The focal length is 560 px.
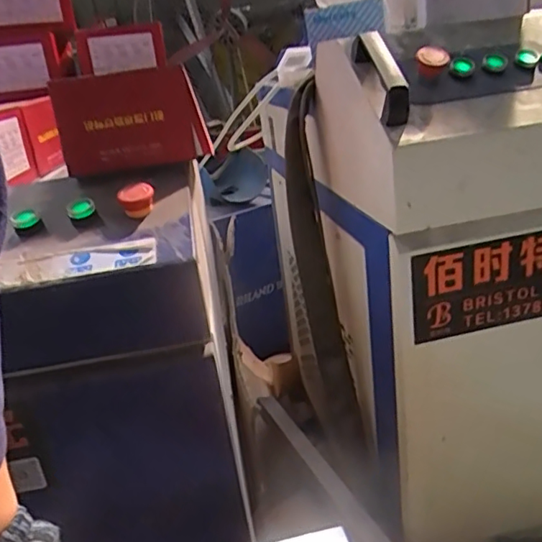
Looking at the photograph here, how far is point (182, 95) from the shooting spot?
2.022 feet

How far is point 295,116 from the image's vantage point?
32.85 inches

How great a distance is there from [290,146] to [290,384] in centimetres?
73.7

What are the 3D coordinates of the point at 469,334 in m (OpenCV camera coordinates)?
(0.245, 0.078, 0.685)

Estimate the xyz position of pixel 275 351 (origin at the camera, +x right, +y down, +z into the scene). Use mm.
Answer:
(13, 226, 1565)

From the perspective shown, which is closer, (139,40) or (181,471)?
(181,471)

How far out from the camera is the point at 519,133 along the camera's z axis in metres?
0.623

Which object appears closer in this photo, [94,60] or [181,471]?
[181,471]

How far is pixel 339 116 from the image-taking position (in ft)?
2.502

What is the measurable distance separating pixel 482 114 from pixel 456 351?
0.285 m

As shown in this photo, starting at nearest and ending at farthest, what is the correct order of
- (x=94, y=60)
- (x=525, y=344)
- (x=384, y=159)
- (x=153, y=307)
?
(x=153, y=307) → (x=384, y=159) → (x=525, y=344) → (x=94, y=60)

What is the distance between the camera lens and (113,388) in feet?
1.859

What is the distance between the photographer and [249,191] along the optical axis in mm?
1668

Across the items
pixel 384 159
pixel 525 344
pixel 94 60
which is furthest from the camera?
pixel 94 60

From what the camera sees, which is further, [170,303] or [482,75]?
[482,75]

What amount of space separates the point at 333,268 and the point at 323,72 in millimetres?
298

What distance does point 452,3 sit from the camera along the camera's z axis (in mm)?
679

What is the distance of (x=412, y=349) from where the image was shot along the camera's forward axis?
681 millimetres

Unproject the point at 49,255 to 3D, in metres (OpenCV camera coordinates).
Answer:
(-0.219, -0.015, 0.550)

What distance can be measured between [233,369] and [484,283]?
1.250 ft

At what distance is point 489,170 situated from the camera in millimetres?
645

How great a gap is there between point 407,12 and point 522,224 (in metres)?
0.429

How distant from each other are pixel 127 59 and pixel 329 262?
0.500 m
